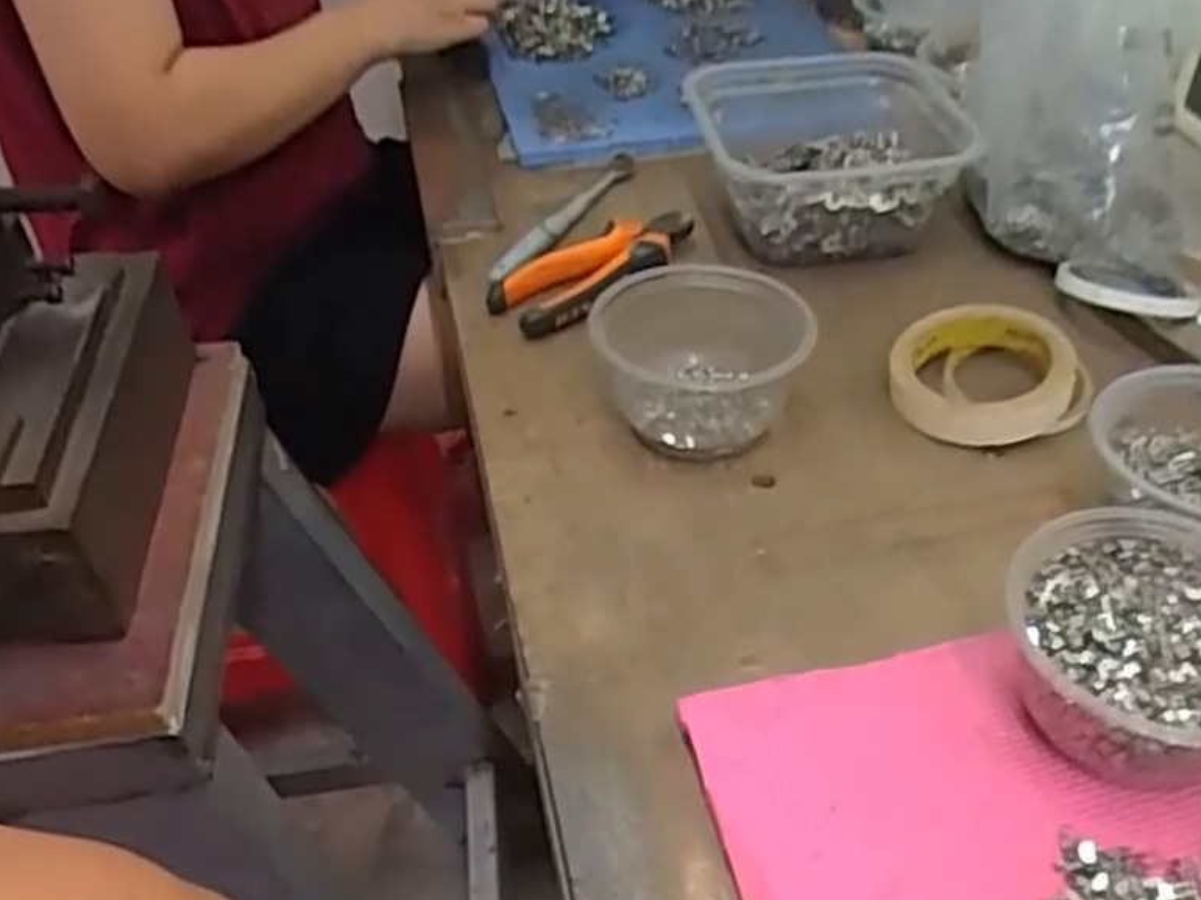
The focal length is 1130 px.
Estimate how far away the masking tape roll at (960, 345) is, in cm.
63.6
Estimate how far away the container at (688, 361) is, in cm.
61.6
